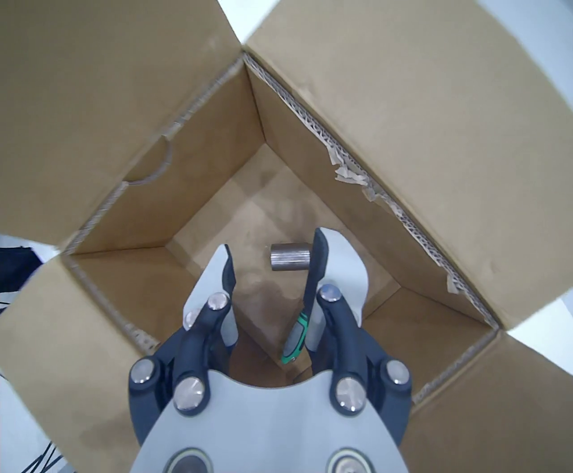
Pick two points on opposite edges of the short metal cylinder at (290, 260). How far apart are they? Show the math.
Actual size ≈ 3.7 cm
Edge pixels: (290, 243), (291, 270)
Size in the image = √((291 − 290)² + (270 − 243)²) = 27 px
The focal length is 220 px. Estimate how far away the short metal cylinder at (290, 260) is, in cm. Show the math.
Depth = focal length × actual size ÷ size in the image = 220 × 3.7 ÷ 27 = 30.1 cm
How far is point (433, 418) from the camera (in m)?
0.156
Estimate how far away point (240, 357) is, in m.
0.268
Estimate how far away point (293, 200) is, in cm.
31.4
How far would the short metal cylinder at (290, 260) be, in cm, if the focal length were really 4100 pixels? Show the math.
Depth = focal length × actual size ÷ size in the image = 4100 × 3.7 ÷ 27 = 561.9 cm
